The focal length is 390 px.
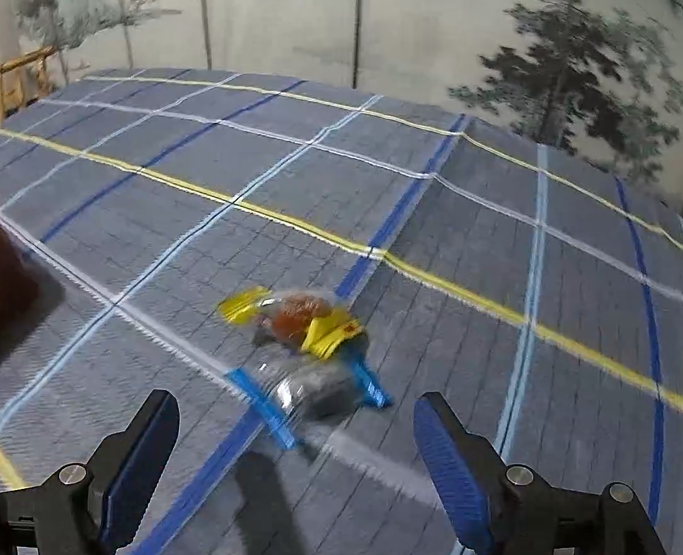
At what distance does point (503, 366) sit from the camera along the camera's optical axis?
0.180 m

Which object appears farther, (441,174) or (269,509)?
(441,174)

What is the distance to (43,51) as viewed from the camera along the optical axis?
868mm

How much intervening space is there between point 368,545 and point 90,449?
0.122m

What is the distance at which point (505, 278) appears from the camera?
0.742ft

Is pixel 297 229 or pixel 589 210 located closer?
pixel 297 229

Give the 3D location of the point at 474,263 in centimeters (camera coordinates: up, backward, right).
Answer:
(0.9, -23.2, 8.3)

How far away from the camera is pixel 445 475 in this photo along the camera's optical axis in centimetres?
8.6

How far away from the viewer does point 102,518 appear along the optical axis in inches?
2.09

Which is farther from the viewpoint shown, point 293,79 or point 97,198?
point 293,79

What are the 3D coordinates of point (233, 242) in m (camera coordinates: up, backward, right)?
(0.022, -0.229, -0.065)

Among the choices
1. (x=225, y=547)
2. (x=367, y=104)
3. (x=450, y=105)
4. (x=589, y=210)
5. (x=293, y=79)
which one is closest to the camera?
(x=225, y=547)

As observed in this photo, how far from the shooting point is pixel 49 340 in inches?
6.48

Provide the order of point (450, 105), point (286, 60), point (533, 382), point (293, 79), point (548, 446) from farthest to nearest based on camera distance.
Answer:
point (286, 60), point (450, 105), point (293, 79), point (533, 382), point (548, 446)

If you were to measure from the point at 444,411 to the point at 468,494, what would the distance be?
1.17 inches

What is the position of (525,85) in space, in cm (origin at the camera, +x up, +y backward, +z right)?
(44.0, -74.7, 43.5)

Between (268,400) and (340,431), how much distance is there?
1.32 inches

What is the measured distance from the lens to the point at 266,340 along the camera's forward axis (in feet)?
0.594

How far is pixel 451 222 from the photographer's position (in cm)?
26.1

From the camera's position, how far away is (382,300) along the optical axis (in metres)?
0.205

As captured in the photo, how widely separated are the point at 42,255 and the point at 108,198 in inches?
2.84

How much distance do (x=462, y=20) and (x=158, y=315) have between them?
2.921 feet

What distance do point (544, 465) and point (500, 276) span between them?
0.386 ft
